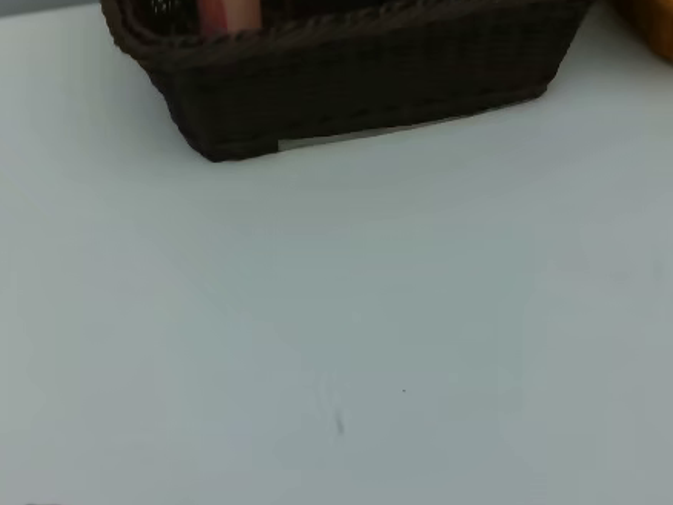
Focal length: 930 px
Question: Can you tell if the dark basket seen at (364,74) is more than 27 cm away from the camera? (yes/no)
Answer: Yes.

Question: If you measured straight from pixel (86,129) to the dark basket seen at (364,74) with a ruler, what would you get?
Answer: 18.0 cm.

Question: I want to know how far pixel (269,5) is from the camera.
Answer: 58.5 cm.

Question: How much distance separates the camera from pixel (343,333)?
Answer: 49.5 cm.

